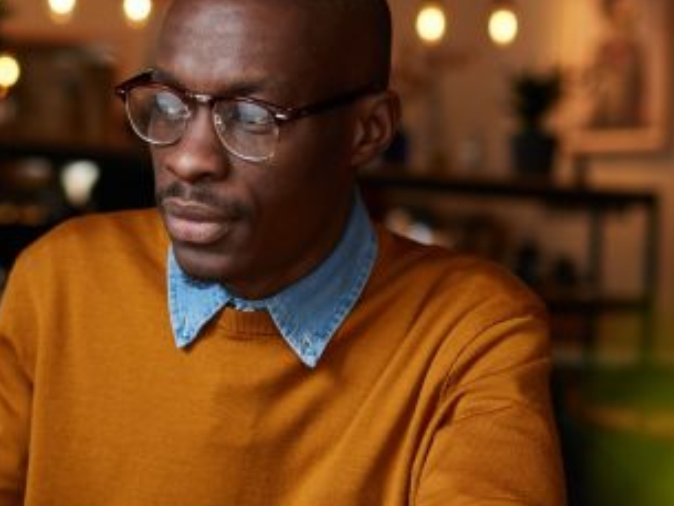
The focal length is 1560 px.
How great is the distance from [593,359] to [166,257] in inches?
150

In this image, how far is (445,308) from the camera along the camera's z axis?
56.3 inches

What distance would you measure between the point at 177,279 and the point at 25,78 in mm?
8890

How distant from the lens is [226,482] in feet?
4.57

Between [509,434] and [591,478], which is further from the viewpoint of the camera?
[591,478]

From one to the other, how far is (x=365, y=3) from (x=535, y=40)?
8.58m

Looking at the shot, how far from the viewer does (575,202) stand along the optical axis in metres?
6.95

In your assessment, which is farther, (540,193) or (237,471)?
(540,193)

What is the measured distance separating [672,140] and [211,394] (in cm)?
798

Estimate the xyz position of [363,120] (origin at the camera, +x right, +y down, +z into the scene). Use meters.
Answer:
(0.02, -0.12, 1.46)

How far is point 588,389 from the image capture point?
4137 millimetres

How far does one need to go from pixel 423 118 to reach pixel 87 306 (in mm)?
9132

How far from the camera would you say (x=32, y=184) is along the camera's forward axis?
9.66 meters

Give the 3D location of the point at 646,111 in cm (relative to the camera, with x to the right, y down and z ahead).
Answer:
(181, -83, 919)

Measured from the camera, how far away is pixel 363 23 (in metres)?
1.42

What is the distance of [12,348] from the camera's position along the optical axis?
1.48 meters

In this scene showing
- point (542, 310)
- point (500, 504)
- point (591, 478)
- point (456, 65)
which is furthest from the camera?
point (456, 65)

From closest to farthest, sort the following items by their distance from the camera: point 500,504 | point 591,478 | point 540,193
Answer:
point 500,504 < point 591,478 < point 540,193

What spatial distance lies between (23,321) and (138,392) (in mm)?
152

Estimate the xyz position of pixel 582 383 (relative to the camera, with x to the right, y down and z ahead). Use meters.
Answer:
(0.67, 0.36, 4.29)

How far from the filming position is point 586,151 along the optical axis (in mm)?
9533

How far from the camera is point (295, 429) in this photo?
4.58 ft
